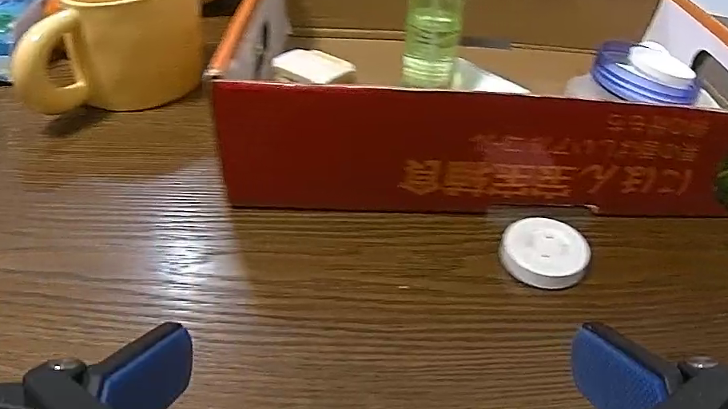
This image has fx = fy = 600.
Operator: Would cropping away the left half of this picture keep the white round disc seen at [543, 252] in view?
Robot: yes
Operator: Would the centre of the photo get closer to the white round disc if the white round disc were nudged slightly rightward?
Robot: no
